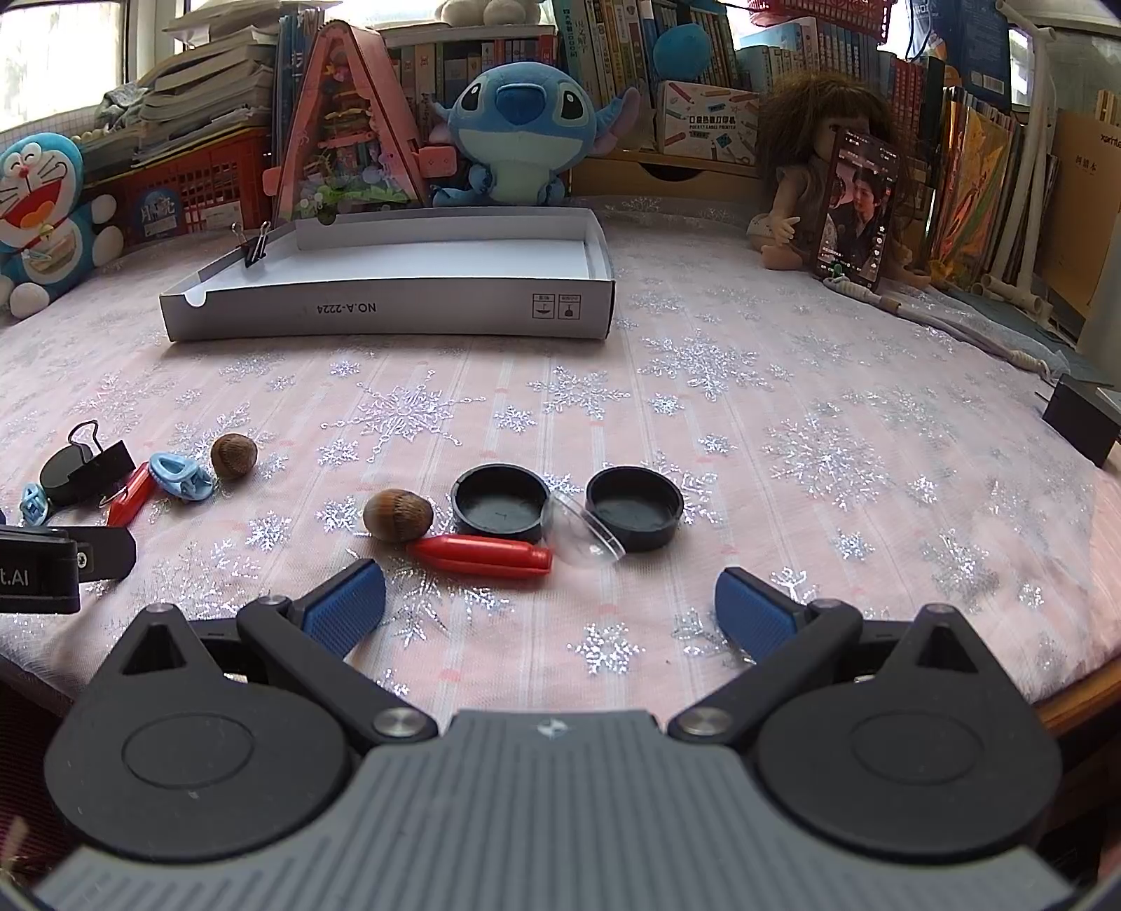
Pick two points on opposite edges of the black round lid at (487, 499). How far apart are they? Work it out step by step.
Actual span ≈ 3.2 cm
Opposite edges: (451, 494), (544, 507)
Span in the image = √((544 − 451)² + (507 − 494)²) = 94 px
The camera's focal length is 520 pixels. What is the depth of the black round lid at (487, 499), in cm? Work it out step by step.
Depth = focal length × actual span / span in the image = 520 × 3.2 / 94 = 17.7 cm
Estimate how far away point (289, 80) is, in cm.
46.3
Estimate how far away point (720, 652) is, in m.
0.138
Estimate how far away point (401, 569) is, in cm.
15.8
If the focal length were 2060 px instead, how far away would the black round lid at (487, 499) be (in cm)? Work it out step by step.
Depth = focal length × actual span / span in the image = 2060 × 3.2 / 94 = 70.1 cm
